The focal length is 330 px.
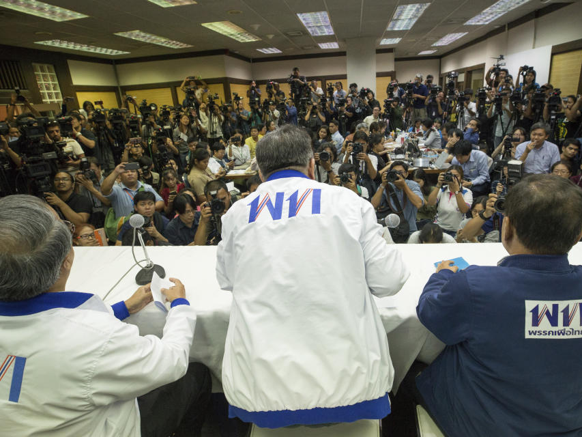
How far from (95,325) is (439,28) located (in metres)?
10.0

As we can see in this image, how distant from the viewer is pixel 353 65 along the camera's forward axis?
984 cm

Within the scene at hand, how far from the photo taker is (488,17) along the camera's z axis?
24.7ft

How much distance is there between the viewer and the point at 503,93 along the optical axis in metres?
4.54

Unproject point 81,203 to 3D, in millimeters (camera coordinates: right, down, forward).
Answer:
(-1808, -127, 2904)

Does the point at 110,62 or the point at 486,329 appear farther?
the point at 110,62

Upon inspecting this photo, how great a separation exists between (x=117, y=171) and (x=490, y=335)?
2.97m

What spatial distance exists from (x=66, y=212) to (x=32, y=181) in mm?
564

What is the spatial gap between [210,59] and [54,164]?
7868mm

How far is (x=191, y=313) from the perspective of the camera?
1120 mm

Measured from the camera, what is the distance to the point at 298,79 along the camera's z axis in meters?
4.60

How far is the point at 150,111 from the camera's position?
17.8 ft

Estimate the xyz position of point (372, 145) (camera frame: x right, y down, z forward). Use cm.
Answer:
(102, -92, 420)

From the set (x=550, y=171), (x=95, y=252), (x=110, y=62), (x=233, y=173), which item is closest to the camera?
(x=95, y=252)

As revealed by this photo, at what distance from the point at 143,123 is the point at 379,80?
974cm

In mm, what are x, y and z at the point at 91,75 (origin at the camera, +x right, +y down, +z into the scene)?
(-5549, -3984, 9370)

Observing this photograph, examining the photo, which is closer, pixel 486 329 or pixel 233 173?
pixel 486 329

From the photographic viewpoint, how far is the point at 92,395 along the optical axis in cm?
79

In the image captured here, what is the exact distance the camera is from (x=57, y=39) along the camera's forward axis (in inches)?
268

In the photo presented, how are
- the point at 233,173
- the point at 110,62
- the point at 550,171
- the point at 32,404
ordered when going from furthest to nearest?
the point at 110,62 > the point at 233,173 > the point at 550,171 > the point at 32,404

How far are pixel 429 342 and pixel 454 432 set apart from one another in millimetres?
307

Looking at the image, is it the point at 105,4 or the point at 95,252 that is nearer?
the point at 95,252

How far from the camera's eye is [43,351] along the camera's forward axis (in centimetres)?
75
